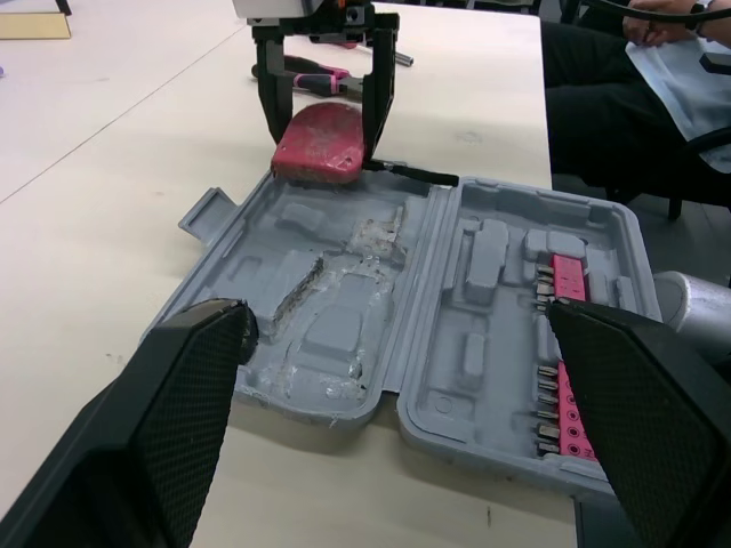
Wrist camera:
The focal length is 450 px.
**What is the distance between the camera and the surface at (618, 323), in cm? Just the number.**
7.6

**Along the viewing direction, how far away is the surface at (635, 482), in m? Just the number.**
0.072

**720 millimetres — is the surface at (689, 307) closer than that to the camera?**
Yes

